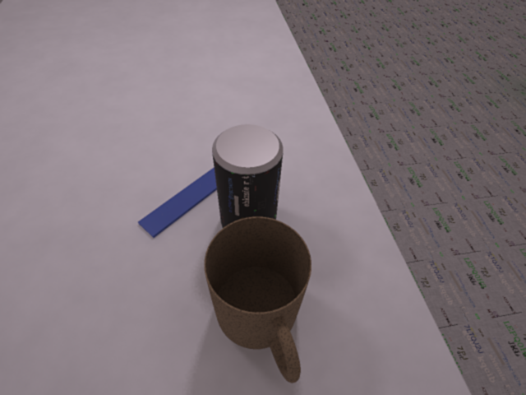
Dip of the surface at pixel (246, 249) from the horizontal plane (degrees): 89
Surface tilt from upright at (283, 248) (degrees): 1
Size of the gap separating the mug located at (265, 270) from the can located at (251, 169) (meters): 0.030
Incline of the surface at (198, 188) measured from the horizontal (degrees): 0
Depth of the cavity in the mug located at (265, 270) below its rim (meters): 0.089
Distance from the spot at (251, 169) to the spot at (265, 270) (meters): 0.120
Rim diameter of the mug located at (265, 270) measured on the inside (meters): 0.082
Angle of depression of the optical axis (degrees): 51
